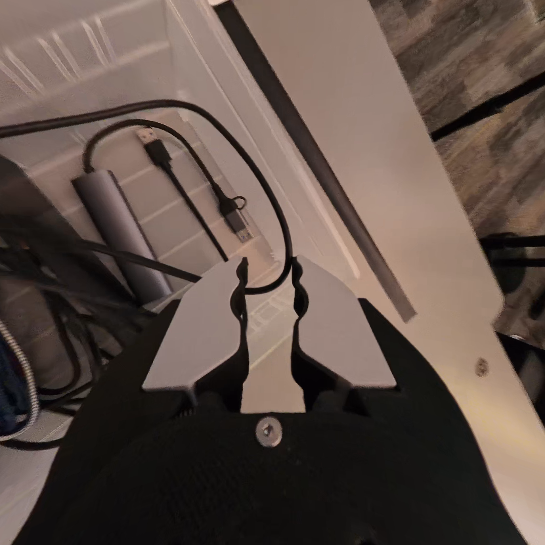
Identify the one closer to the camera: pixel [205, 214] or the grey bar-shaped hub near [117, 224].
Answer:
The grey bar-shaped hub near [117, 224]
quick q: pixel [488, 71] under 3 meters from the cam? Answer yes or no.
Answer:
Yes
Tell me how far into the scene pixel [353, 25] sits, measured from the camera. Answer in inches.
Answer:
Approximately 10.2 inches
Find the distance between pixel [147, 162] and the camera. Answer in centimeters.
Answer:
Approximately 20.1 centimeters
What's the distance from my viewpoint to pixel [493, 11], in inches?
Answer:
Approximately 53.0 inches
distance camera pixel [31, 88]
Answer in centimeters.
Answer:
Approximately 13.2 centimeters
